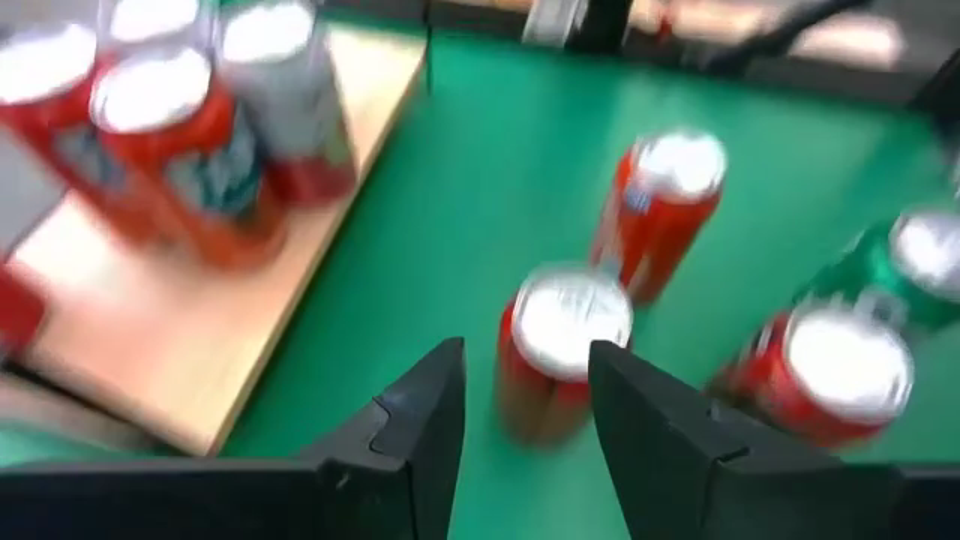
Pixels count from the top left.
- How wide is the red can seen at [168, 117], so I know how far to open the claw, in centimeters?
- 6.2 cm.
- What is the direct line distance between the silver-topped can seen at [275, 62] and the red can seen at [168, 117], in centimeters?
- 6.4 cm.
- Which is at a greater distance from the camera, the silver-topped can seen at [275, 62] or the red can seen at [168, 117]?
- The silver-topped can.
